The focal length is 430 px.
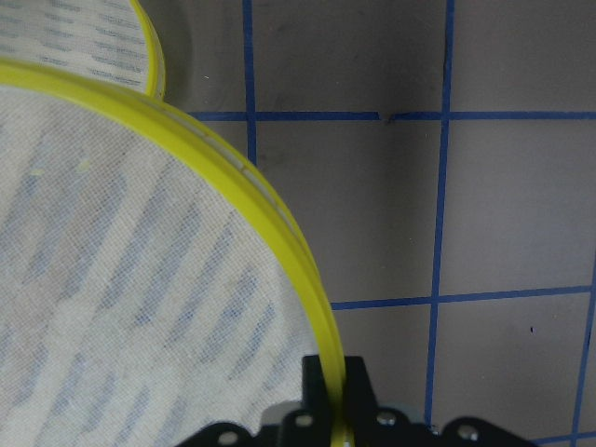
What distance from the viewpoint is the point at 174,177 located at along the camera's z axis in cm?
14.1

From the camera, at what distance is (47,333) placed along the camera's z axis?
0.518ft

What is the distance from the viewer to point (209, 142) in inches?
4.84

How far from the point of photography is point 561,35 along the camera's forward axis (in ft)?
1.723

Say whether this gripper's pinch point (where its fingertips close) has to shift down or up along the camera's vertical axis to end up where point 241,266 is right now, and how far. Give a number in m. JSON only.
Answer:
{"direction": "up", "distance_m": 0.044}

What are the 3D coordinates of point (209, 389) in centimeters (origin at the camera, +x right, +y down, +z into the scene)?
(-3.6, 6.5, 16.5)

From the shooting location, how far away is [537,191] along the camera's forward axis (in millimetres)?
562

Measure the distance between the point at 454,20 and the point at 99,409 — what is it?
1.720 feet

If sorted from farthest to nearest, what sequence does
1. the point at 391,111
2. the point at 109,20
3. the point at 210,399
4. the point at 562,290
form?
the point at 562,290 → the point at 391,111 → the point at 109,20 → the point at 210,399

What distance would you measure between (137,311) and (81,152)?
0.195 ft

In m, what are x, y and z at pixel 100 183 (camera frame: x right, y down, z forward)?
(-0.068, -0.012, 0.144)

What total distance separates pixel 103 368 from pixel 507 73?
542 mm

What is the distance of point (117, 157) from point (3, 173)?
40 mm

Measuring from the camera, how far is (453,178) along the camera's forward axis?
542mm

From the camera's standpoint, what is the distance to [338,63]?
49.4 cm

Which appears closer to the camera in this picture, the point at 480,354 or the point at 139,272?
the point at 139,272

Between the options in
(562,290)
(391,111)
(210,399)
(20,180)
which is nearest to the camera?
(20,180)

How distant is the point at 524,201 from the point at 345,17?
0.327m

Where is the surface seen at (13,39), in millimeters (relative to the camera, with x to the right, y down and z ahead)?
(-282, -176, 414)

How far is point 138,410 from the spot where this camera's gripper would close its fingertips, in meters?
0.077

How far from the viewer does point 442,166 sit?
1.761ft

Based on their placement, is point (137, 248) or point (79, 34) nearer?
point (137, 248)

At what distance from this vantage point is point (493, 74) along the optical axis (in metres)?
0.523

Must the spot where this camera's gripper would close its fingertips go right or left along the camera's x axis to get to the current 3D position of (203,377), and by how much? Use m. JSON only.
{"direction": "left", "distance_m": 0.049}

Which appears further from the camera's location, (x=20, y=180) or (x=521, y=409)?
(x=521, y=409)

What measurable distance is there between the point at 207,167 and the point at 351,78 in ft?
1.383

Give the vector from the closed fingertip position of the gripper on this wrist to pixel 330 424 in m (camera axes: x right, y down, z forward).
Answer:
(-0.004, -0.006, -0.046)
